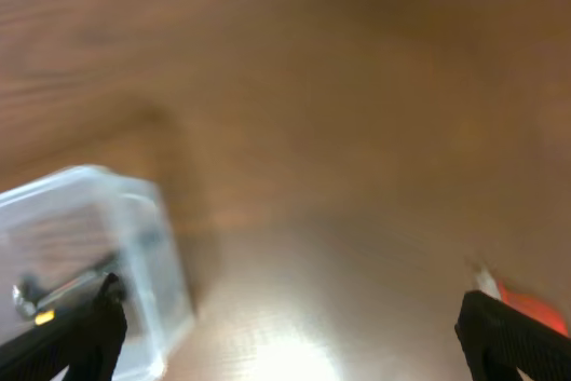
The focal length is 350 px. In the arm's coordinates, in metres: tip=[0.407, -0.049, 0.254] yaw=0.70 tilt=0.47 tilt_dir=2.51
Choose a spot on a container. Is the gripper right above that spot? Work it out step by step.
Container: at (38, 232)
Going straight down, the gripper lands at: (320, 234)
Offset right in the image ≈ -0.321 m
Offset up in the image ≈ -0.003 m
Image right, in the arm's axes = (cos(yaw), sin(yaw)) = (cos(0.70), sin(0.70)) = (0.765, 0.644)
Image up, in the arm's axes = (-sin(yaw), cos(yaw)) = (-0.644, 0.765)
Move = offset right × image right + offset up × image up = -0.321 × (0.765, 0.644) + (-0.003) × (-0.644, 0.765) = (-0.244, -0.209) m
Target = tip + move = (0.407, -0.049) + (-0.244, -0.209) = (0.163, -0.258) m
Length of the move = √((-0.244)² + (-0.209)²) = 0.321 m
Lined up (within 0.02 m)? 0.321 ≥ 0.02, so no
